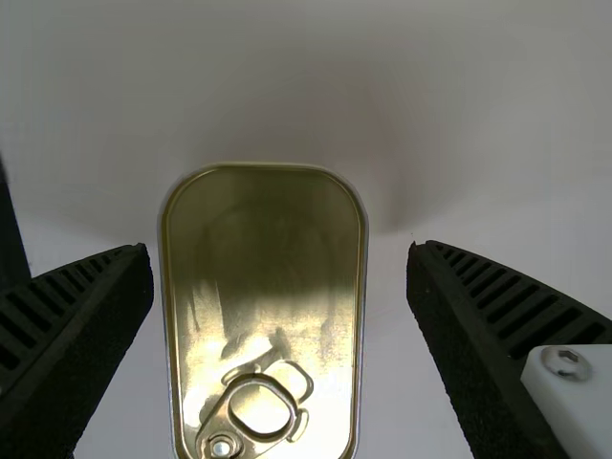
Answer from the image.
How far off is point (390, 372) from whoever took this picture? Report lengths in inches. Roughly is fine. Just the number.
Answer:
6
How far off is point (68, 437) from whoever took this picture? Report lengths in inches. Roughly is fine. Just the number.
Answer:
3
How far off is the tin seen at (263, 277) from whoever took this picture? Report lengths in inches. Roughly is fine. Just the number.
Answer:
4
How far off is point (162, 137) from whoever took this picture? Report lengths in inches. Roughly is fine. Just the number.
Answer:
6
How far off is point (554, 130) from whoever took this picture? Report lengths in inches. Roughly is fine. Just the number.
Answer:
6
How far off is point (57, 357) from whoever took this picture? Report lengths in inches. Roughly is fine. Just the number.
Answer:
3
